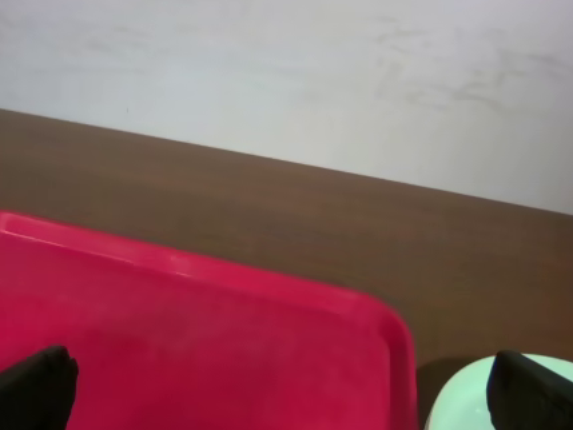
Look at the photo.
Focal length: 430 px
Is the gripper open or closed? The gripper is open, with its two dark fingertips far apart.
Which one is closer to the lens, the spot at pixel (202, 325) or the spot at pixel (492, 188), in this image? the spot at pixel (202, 325)
How far does the white wall at (257, 52) lie from the point of view of this shot? Roughly is fine. Spell it out. fifty-six centimetres
Say which is more distant from the camera: the spot at pixel (247, 338) or the spot at pixel (449, 44). the spot at pixel (449, 44)
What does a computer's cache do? A cache keeps frequently used data close at hand so it can be accessed faster.
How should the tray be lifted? By its raised rim, kept level.
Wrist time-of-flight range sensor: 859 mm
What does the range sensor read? The wrist range sensor reads 859 mm.
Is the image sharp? No, the image looks somewhat soft and lacks fine detail.
